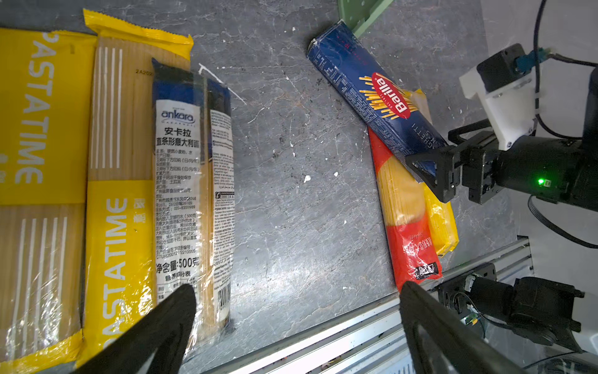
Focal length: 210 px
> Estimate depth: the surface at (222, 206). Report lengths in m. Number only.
0.223
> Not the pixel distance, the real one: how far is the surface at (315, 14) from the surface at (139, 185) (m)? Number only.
0.348
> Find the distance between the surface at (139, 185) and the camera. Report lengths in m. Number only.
0.199
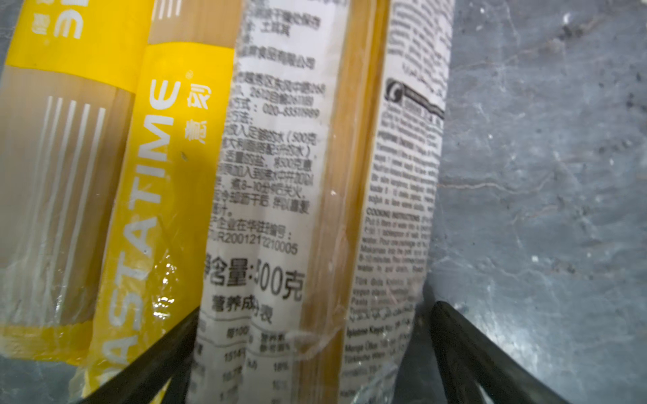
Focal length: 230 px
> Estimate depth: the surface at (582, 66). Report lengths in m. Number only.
0.092
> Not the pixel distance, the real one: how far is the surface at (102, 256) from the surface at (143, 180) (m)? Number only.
0.046
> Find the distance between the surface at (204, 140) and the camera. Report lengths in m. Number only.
0.092
